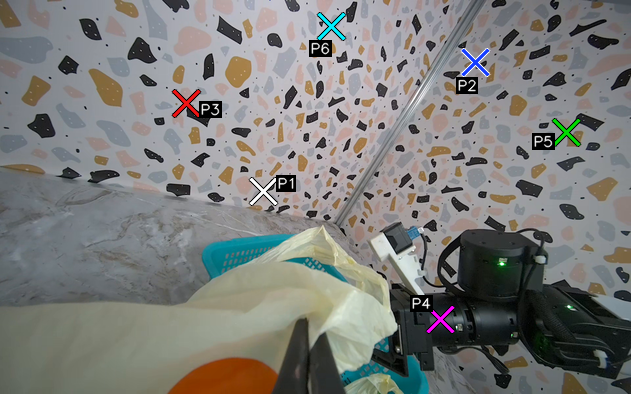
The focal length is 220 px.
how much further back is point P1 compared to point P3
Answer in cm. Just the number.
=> 24.7
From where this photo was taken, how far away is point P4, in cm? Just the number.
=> 25.3
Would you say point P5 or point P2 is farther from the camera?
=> point P2
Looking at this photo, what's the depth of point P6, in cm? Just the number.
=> 56.6
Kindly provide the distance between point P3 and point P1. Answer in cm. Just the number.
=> 32.3
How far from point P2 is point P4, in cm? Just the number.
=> 86.6
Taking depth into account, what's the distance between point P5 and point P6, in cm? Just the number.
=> 67.8
